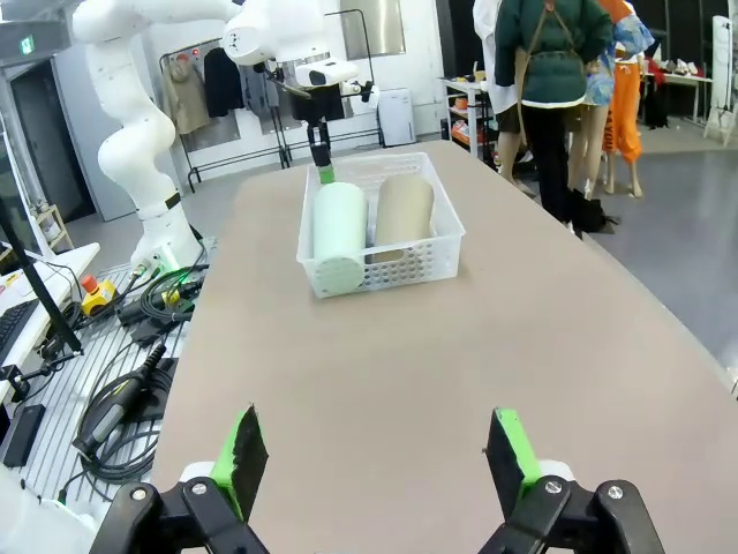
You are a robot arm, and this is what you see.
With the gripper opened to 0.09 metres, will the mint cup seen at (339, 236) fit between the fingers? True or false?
true
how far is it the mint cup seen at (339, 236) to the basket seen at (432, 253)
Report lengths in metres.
0.120
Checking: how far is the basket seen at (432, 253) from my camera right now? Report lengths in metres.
0.520
